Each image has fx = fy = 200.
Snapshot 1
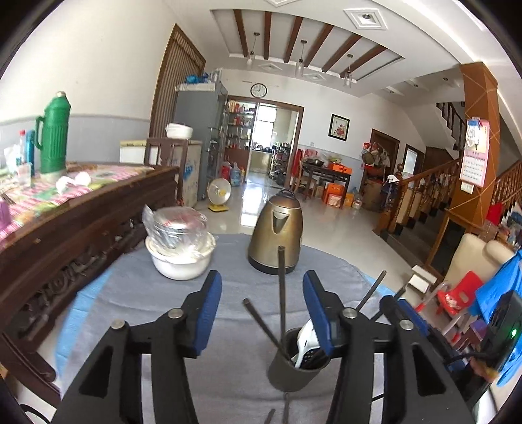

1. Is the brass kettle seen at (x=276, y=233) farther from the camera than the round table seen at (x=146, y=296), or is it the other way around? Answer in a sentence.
It's the brass kettle.
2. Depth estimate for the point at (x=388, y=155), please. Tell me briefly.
Approximately 3.85 m.
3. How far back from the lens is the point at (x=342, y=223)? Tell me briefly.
2.89 m from the camera.
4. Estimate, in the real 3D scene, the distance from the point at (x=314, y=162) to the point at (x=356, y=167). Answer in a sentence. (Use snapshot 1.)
My estimate is 1.20 m.
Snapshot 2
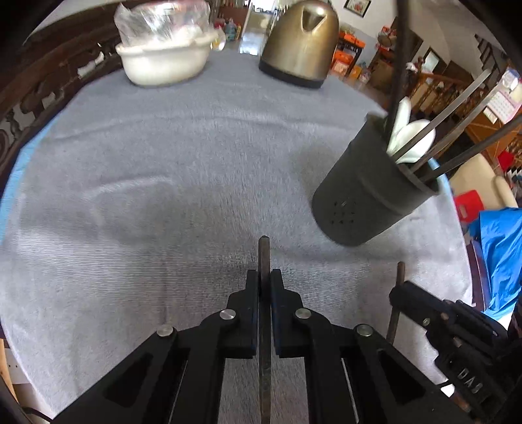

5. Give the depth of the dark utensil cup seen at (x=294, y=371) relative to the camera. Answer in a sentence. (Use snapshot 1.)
It's 0.21 m away.
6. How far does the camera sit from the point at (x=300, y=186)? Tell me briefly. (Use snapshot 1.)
Looks like 4.09 m.
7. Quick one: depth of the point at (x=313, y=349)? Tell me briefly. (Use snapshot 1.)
0.23 m or so.
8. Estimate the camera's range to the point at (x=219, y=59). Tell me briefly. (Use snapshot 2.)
Somewhere near 0.32 m.
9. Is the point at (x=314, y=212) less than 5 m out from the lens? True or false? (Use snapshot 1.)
true
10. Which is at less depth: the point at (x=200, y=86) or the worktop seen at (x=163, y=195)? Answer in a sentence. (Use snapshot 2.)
The worktop seen at (x=163, y=195) is closer.
